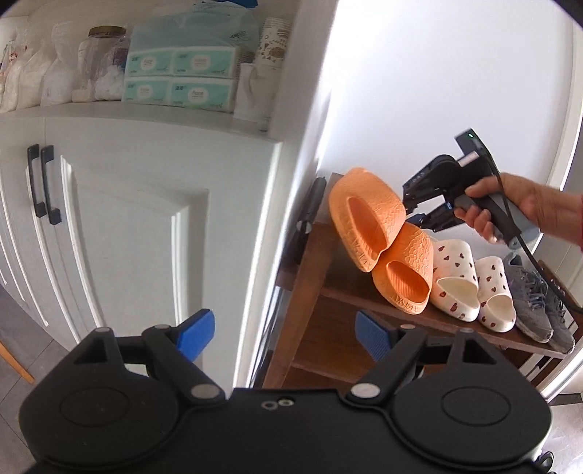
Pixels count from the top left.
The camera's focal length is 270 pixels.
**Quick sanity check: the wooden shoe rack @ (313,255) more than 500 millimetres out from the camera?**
No

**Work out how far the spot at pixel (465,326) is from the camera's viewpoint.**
It's about 368 millimetres away.

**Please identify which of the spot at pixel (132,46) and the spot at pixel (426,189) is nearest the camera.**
The spot at pixel (426,189), it seems.

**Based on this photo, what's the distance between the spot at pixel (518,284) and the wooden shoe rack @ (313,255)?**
Straight line: 493 millimetres.

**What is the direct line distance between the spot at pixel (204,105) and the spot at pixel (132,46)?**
approx 249 millimetres

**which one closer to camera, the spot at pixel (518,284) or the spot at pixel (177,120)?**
The spot at pixel (177,120).

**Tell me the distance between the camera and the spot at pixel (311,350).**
About 511 millimetres from the camera.

